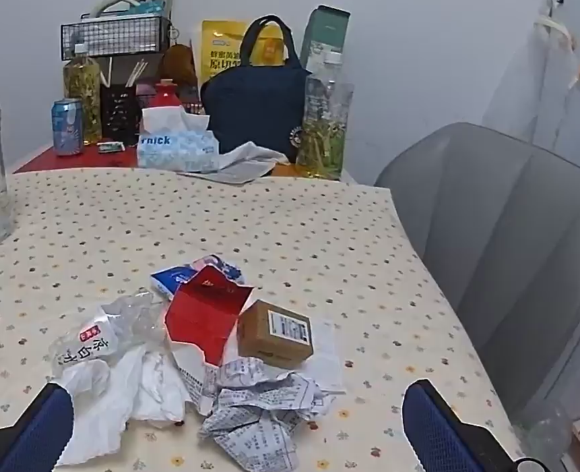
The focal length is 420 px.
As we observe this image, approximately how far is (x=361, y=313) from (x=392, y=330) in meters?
0.035

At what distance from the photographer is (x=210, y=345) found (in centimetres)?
26.9

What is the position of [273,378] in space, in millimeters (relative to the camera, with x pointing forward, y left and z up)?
(226, 8, -81)

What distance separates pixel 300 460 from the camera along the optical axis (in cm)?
23.2

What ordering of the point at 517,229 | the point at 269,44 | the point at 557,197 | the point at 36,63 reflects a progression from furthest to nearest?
the point at 36,63, the point at 269,44, the point at 517,229, the point at 557,197

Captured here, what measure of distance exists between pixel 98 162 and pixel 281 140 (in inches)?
14.06

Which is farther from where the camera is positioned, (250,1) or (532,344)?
(250,1)

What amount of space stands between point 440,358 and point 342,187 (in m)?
0.413

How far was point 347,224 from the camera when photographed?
0.577 m

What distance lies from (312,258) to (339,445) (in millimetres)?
252

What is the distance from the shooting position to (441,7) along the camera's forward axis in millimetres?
1024

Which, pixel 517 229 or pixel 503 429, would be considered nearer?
pixel 503 429

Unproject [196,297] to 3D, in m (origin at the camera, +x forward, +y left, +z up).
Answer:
(0.281, 0.065, -0.043)

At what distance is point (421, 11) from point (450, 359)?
104.8cm

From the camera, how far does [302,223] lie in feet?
1.834

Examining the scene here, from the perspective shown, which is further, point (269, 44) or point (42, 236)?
point (269, 44)

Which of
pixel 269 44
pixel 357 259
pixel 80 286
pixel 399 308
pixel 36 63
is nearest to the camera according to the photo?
pixel 80 286

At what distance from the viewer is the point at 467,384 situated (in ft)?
1.028

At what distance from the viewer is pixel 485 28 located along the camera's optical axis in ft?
3.464

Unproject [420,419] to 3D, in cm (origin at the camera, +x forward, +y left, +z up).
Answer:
(9.4, -3.4, -4.5)

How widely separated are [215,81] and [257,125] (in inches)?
4.84

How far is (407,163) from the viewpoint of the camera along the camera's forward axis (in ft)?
2.598

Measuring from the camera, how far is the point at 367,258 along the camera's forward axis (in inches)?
19.36
